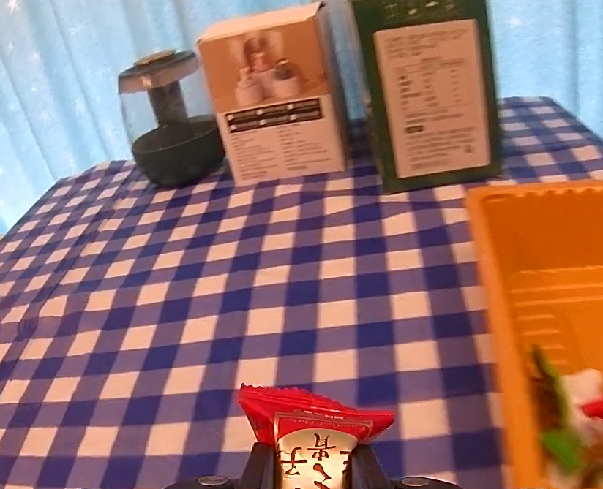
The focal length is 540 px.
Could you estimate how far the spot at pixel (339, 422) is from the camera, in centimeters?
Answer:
Roughly 13.3 centimeters from the viewpoint.
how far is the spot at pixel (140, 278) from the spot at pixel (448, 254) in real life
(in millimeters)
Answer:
The distance is about 286 millimeters.
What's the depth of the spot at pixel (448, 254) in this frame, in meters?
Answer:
The depth is 0.444 meters.
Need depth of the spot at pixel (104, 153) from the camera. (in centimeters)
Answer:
Estimated at 112.2 centimeters.
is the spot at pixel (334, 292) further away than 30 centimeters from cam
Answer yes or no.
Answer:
yes
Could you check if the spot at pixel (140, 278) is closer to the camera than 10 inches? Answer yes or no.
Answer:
no
